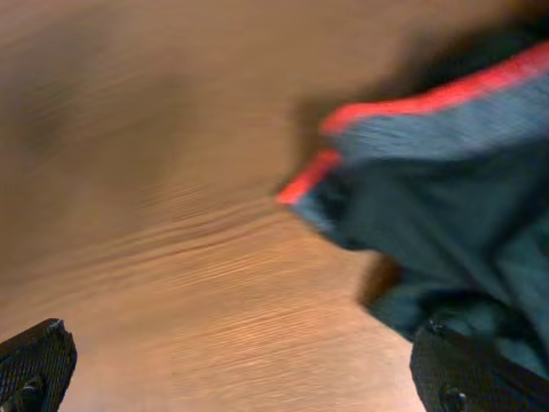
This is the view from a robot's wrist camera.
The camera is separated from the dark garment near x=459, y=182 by twenty-seven centimetres.
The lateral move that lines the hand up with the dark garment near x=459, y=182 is sixteen centimetres right.
